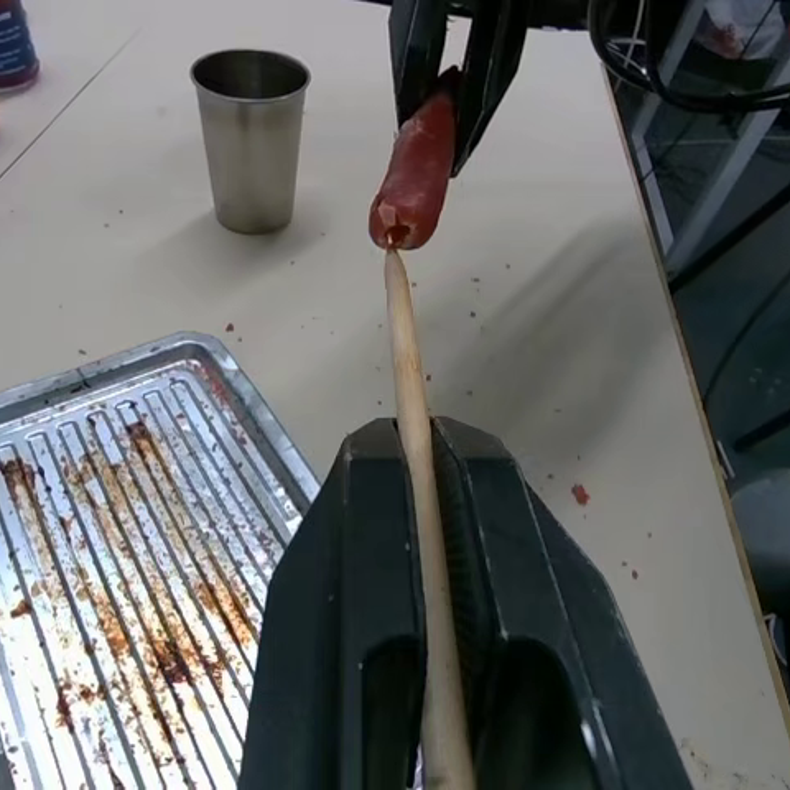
Q: Locate the steel cup and estimate the distance from the camera (m). (Use "N/A" if it's out of view.)
A: [250, 137], 0.33 m
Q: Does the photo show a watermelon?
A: No.
